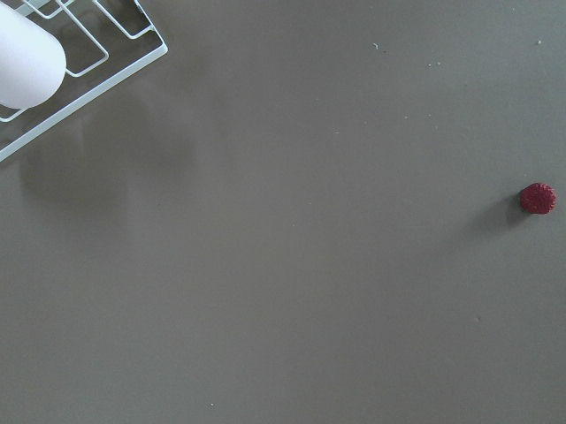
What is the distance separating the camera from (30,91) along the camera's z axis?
342 mm

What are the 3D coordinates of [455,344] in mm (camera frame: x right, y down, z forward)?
(169, 128, 406)

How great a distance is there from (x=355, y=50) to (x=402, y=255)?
0.735ft

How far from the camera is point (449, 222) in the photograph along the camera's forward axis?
0.42 m

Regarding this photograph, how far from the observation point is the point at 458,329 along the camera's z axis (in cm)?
40.8

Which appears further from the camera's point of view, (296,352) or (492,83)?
(492,83)

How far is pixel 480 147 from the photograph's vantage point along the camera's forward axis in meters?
0.43

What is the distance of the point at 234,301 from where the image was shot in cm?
41.5

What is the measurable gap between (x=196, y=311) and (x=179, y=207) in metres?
0.11

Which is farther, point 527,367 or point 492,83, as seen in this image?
point 492,83

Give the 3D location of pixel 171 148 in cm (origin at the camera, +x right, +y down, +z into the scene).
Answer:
(-11.9, -6.9, 43.4)

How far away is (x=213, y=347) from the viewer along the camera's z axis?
41.0 centimetres

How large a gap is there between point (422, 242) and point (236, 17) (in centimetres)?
31.3

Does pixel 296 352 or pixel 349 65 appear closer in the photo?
pixel 296 352

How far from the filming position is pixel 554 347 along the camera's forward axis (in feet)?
1.32

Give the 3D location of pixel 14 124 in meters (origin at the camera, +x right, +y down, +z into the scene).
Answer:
(-0.289, -0.097, 0.441)

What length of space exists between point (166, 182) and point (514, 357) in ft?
1.28

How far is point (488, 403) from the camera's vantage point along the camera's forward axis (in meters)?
0.40

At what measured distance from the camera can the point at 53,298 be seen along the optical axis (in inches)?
16.51

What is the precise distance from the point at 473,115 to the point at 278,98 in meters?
0.21

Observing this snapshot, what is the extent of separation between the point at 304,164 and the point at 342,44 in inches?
5.46
